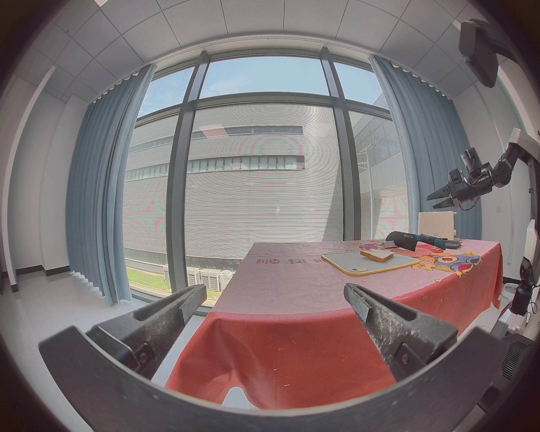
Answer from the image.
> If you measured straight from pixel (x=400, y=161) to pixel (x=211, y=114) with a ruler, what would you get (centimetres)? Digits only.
193.8
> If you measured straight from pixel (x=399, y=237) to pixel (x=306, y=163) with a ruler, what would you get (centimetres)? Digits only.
92.6
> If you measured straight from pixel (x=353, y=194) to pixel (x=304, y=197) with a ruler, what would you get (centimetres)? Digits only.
39.3
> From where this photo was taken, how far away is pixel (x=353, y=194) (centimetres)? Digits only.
101.4
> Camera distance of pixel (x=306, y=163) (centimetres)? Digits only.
119.4
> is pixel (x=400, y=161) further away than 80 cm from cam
Yep
